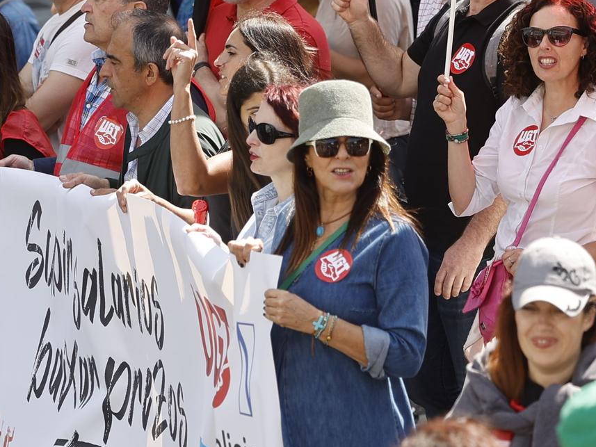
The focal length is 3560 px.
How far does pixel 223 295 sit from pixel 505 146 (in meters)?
2.08

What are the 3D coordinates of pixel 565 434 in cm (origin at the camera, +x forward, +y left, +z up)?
(638, -48, -38)

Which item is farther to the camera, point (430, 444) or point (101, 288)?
point (101, 288)

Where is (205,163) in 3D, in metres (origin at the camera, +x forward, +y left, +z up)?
(11.10, 0.29, 0.19)

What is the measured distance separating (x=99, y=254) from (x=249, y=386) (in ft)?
5.34

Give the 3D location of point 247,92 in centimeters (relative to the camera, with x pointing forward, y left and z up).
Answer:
(1071, 15, 40)

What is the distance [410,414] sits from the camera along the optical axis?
974 centimetres

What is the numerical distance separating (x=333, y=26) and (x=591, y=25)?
370 cm

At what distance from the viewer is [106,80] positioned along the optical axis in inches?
473

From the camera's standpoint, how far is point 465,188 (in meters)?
11.3

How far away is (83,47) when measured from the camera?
14.6 metres

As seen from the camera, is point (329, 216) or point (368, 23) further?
point (368, 23)

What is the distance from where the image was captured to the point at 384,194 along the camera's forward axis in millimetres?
9441

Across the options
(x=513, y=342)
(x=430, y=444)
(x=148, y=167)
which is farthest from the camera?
(x=148, y=167)

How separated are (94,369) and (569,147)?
5.30 feet

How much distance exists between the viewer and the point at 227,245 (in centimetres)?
957

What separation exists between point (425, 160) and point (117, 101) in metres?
1.16

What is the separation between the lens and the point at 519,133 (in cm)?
1128

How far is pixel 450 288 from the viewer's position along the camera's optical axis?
11652mm

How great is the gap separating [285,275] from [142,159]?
2269 millimetres

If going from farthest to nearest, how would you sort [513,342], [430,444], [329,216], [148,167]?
[148,167] > [329,216] > [513,342] > [430,444]

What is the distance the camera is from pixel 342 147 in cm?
929

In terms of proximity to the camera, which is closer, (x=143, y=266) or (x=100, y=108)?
(x=143, y=266)
